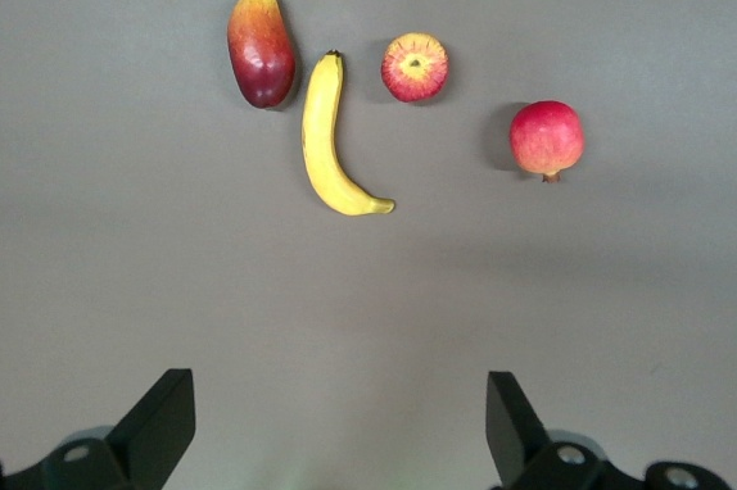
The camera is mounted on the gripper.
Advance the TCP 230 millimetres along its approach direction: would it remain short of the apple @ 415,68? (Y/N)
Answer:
Y
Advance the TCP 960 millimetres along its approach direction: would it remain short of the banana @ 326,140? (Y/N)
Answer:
N
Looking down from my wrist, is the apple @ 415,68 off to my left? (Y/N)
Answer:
N
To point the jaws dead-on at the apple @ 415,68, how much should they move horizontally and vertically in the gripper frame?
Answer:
Go 54 millimetres right and 173 millimetres up.
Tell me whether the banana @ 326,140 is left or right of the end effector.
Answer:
Pretty sure it's left.
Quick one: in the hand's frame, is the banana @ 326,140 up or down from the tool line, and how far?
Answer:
Shift 104 millimetres up.
